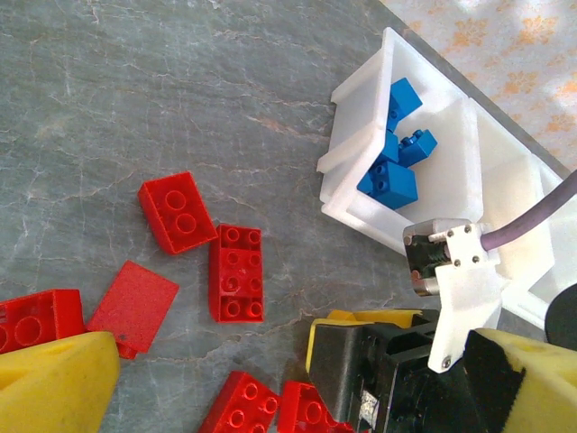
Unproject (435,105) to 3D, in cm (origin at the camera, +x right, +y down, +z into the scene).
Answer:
(16.0, -11.9, 37.4)

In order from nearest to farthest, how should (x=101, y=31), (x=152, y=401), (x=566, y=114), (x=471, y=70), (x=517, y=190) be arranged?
(x=152, y=401) → (x=101, y=31) → (x=517, y=190) → (x=471, y=70) → (x=566, y=114)

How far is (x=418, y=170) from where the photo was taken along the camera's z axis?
1.213 ft

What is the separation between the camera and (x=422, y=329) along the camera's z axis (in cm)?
19.9

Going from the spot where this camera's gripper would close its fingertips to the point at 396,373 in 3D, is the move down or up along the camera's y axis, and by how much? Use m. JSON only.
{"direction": "down", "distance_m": 0.038}

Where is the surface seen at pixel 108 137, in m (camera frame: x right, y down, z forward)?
(-0.116, -0.053, 0.233)

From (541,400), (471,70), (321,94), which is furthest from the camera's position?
(471,70)

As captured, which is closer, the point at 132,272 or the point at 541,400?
the point at 541,400

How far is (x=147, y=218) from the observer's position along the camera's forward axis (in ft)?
0.74

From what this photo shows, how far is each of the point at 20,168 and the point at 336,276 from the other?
9.17 inches

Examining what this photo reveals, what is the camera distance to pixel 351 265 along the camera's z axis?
12.36 inches

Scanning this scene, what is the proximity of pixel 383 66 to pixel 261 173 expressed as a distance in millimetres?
137

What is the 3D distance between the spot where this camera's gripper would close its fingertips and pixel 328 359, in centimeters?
13.1

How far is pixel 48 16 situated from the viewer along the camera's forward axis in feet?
0.77

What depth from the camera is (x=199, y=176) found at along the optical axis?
0.26 m

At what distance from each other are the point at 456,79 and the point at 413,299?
0.40m

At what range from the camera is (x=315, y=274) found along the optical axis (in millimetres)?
290

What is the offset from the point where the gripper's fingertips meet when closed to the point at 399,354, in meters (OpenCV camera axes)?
(0.056, 0.033, 0.081)

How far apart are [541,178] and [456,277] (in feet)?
1.16

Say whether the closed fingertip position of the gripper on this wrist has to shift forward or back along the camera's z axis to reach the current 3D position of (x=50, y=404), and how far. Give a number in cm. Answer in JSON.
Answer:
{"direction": "back", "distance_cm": 2.3}

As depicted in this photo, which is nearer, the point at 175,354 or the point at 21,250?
the point at 21,250

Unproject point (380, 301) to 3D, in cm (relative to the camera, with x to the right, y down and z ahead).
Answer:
(8.7, 7.6, 31.9)

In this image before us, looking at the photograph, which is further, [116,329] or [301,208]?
[301,208]

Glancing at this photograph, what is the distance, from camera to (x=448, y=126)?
361 millimetres

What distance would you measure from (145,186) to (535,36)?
628mm

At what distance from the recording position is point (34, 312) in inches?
6.46

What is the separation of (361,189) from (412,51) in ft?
0.48
